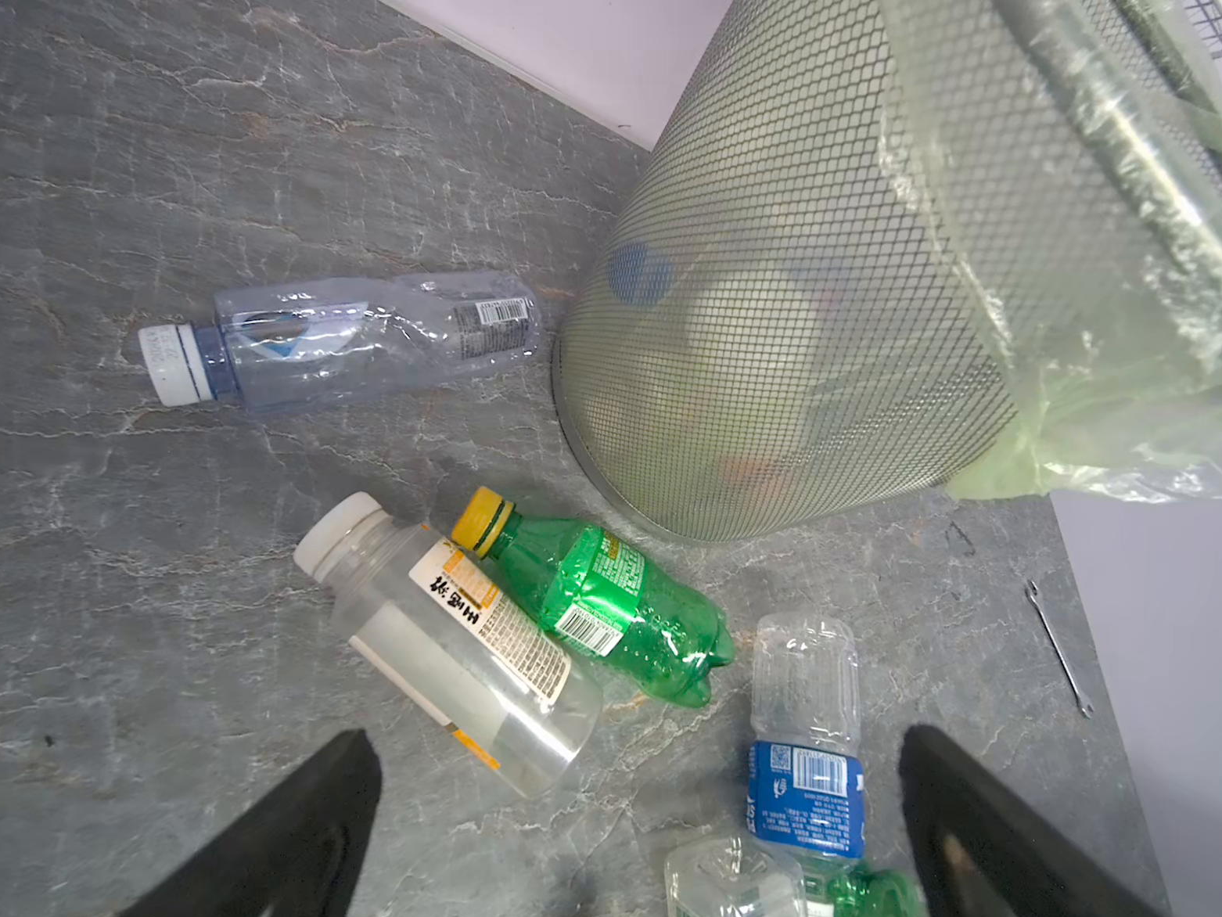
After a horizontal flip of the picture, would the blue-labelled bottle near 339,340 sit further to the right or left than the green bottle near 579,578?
right
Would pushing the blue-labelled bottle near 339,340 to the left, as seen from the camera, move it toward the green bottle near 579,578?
no
